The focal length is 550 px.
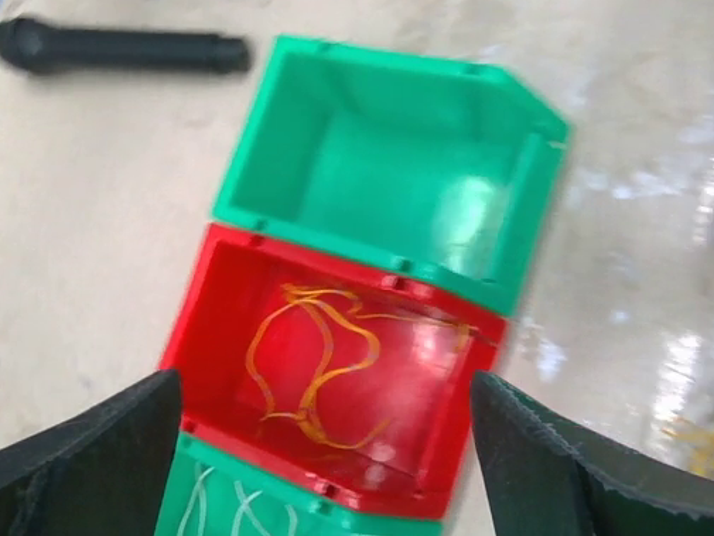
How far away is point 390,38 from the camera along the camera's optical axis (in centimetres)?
40.5

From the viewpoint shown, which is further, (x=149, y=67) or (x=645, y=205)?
(x=149, y=67)

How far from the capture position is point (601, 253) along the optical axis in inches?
13.21

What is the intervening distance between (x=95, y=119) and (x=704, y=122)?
1.498 ft

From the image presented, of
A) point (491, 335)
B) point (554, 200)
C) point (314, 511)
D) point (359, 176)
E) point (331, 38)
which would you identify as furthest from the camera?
point (331, 38)

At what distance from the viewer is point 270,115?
33.6cm

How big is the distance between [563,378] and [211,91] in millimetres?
337

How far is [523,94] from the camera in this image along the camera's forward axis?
30.3cm

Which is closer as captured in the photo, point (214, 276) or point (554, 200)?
point (214, 276)

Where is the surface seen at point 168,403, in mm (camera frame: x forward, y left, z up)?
(134, 47, -34)

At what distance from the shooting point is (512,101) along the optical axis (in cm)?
30.4

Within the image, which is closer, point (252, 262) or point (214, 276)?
point (214, 276)

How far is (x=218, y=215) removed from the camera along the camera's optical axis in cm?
32.4

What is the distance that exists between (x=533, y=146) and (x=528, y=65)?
3.45 inches

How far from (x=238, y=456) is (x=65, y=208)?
0.293 m

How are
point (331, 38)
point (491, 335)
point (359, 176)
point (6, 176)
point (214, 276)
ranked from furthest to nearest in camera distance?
point (6, 176), point (331, 38), point (359, 176), point (214, 276), point (491, 335)

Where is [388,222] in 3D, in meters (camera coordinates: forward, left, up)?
(0.375, -0.021, 0.030)

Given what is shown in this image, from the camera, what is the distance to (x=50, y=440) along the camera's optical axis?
0.307ft

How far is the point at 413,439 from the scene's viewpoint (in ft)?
1.123

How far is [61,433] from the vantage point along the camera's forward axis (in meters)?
0.097

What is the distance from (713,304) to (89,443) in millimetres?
333

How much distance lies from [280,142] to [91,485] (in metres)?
0.285

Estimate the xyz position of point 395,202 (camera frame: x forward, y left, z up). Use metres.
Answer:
(0.376, -0.026, 0.044)
